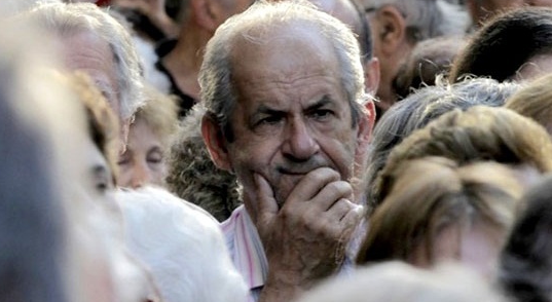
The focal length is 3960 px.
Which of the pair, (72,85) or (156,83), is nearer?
(72,85)

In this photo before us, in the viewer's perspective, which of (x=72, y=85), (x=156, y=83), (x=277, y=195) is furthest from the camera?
(x=156, y=83)

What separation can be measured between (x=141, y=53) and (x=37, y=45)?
11963 millimetres

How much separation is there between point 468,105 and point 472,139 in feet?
6.42

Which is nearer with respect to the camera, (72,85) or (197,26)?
(72,85)

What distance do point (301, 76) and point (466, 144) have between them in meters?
3.28

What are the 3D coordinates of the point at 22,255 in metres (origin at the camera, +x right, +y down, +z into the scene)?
(-0.26, 0.11, 4.07)

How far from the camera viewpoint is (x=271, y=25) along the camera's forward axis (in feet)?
37.6

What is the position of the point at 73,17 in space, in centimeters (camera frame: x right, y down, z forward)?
(-58, -38, 1143)

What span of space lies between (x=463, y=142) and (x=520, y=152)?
13cm

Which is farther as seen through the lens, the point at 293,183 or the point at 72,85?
the point at 293,183

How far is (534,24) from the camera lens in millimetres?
12150

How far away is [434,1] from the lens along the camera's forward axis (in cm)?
1757

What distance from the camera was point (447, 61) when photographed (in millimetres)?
14205

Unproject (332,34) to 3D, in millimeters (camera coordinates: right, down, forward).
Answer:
(163, -337, 11424)

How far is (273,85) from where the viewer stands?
11.3 m

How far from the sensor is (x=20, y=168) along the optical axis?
4059 mm

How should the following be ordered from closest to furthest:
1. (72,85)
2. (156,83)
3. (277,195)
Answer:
(72,85) < (277,195) < (156,83)

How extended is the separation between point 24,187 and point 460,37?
38.3 ft

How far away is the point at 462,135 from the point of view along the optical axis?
8.04 metres

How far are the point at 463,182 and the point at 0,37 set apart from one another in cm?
325

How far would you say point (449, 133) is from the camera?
26.6 feet

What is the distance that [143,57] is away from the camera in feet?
53.4
